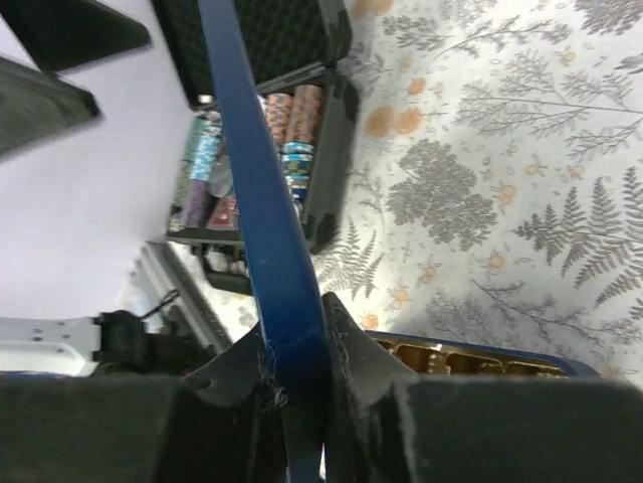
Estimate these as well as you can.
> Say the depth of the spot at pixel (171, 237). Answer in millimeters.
660 millimeters.
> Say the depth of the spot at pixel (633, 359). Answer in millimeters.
283 millimeters.
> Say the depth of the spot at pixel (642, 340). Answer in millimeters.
282 millimeters.
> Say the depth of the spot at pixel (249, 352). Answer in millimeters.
90 millimeters.
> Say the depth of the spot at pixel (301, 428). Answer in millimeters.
94 millimeters.
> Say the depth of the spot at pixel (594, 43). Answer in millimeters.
348 millimeters.
